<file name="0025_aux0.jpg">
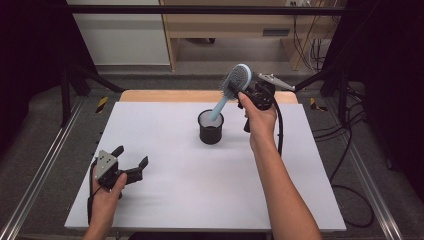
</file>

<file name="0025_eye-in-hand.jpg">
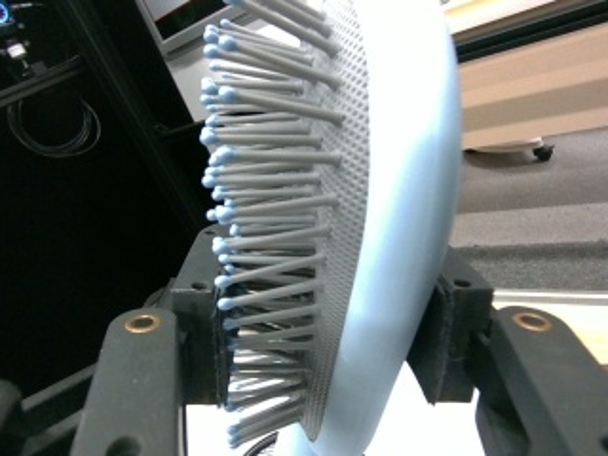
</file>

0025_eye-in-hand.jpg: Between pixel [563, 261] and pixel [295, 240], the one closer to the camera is pixel [295, 240].
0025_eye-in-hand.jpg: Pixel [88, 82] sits 132.0 cm from the camera.
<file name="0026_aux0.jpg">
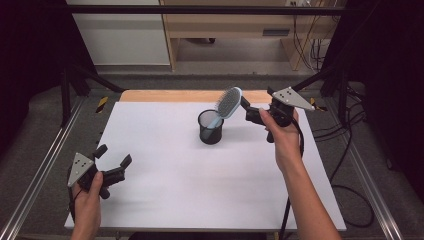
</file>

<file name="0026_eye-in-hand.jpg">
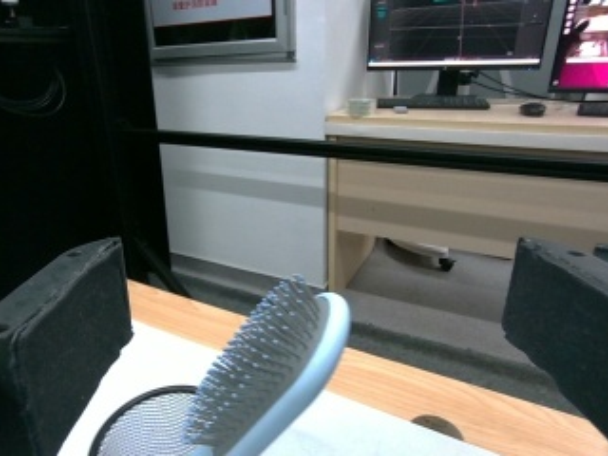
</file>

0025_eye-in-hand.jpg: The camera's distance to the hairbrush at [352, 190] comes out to 7.5 cm.
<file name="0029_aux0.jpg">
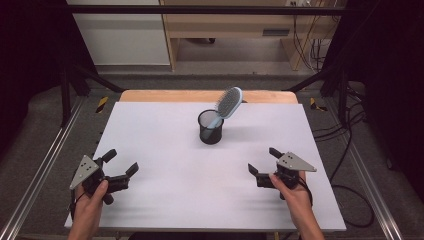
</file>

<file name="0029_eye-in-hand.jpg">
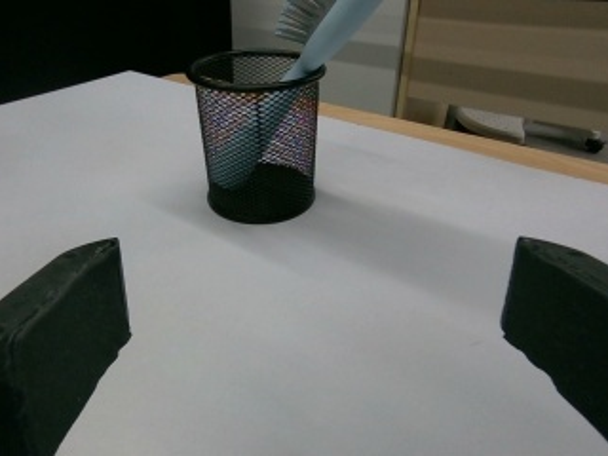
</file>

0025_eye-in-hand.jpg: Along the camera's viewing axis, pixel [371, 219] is 7.2 cm out.
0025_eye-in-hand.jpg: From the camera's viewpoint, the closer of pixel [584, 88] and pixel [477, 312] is pixel [477, 312].
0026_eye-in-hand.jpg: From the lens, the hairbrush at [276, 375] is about 18.8 cm away.
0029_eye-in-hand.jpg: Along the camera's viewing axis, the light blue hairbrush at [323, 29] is 21.6 cm out.
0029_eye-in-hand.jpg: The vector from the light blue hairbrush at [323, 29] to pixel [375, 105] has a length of 136.0 cm.
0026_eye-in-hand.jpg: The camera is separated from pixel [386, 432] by 36.9 cm.
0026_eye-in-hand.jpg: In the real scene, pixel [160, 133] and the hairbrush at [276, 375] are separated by 127.0 cm, point to point.
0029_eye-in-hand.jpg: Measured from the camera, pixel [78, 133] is 42.2 cm away.
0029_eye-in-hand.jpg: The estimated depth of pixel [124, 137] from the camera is 41.6 cm.
